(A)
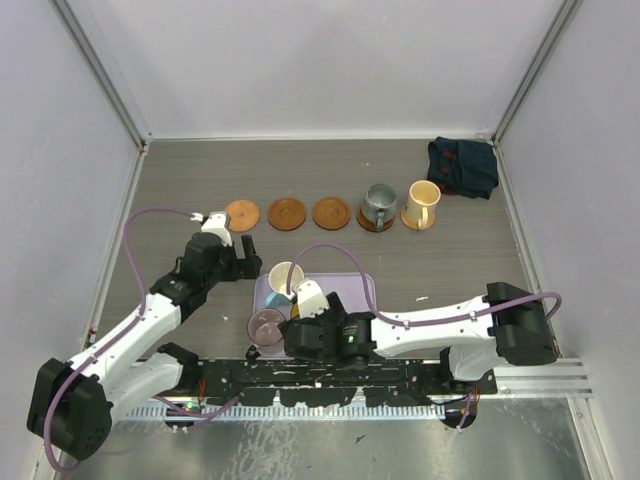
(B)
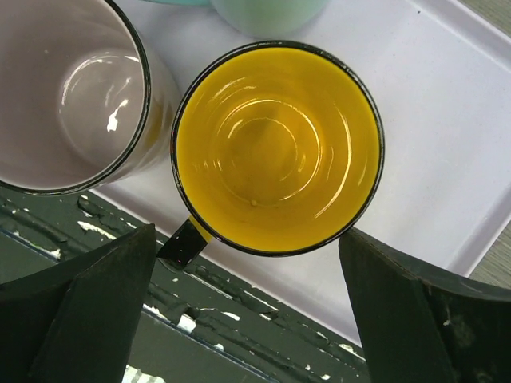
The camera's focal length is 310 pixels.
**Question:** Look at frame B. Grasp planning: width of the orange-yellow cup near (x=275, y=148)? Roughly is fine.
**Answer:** around 82 mm

